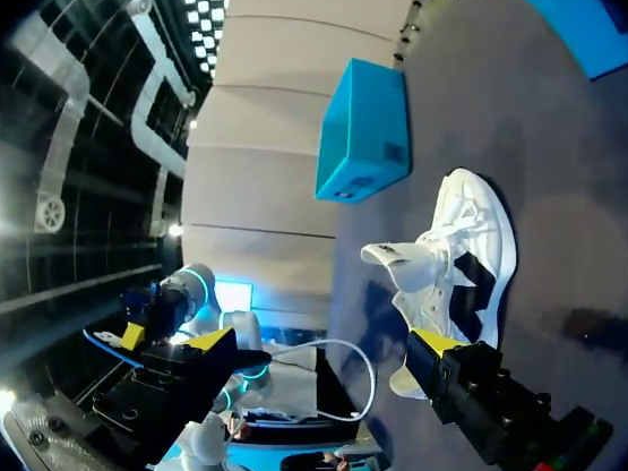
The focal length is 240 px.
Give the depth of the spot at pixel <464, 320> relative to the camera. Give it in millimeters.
Its depth is about 197 mm.
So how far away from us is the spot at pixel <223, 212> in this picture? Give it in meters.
It's about 1.906 m away.
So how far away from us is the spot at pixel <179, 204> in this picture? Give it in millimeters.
It's roughly 5375 mm from the lens.
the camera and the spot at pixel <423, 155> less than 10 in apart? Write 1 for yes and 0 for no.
0
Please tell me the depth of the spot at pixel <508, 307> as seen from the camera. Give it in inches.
It's roughly 7.8 in from the lens.
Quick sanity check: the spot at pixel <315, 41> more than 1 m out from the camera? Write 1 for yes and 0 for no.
1
